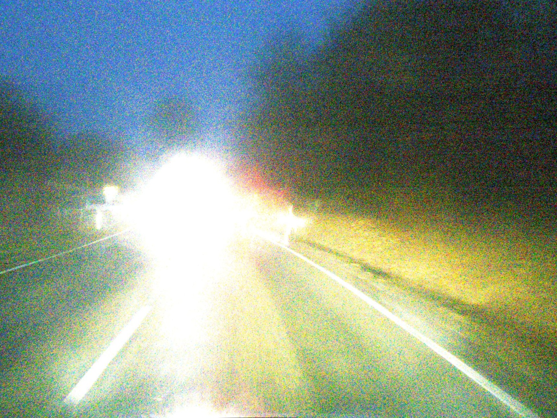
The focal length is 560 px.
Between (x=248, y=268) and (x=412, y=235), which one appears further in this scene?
(x=412, y=235)

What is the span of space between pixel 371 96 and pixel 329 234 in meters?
8.21

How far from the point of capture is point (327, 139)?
116 feet

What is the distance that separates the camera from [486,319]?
23.5ft

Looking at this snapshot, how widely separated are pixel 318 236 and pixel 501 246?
46.9 ft

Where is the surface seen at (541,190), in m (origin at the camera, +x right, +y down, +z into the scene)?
(5.72, -0.39, 12.41)

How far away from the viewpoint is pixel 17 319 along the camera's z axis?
7.30m

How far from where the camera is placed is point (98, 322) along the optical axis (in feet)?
23.3

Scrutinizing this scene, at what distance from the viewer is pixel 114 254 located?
1638cm

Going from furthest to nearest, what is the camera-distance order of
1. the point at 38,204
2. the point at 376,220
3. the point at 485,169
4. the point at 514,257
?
the point at 38,204 > the point at 376,220 > the point at 485,169 > the point at 514,257

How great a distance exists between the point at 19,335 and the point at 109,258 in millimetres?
9102

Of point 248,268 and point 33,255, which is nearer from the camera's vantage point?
point 248,268

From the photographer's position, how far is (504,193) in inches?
557

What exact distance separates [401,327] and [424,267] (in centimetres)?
523

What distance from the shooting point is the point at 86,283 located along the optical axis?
1058cm

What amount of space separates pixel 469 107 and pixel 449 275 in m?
8.42

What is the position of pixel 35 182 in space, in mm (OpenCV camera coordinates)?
(-17847, -1892, 40864)

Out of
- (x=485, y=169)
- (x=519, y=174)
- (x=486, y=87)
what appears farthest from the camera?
(x=486, y=87)

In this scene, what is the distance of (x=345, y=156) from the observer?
117 ft

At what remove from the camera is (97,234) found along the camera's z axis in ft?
82.4

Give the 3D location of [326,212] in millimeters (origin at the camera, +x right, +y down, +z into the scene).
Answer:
(2545, 161, 30013)

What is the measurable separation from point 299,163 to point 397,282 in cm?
3497
